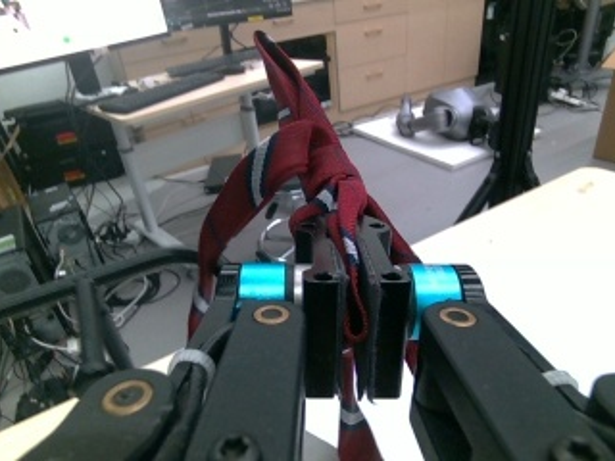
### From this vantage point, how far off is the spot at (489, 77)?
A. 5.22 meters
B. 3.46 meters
B

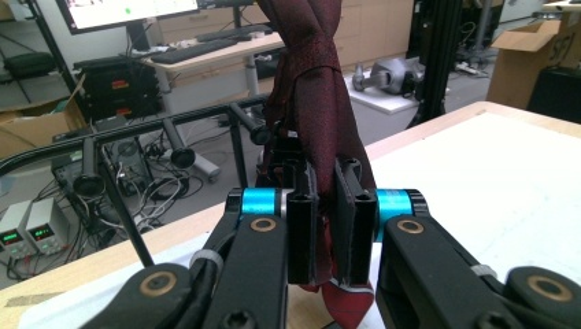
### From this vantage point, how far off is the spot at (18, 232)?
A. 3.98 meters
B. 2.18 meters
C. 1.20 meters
C

